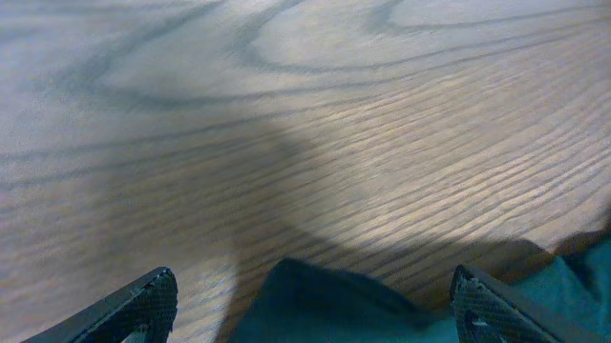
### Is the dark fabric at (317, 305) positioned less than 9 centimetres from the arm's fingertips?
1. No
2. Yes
2. Yes

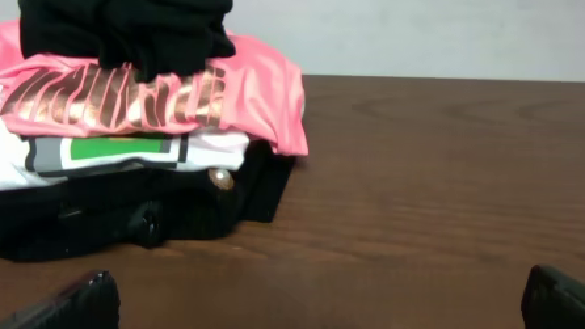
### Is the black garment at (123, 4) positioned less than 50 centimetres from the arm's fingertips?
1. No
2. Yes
2. Yes

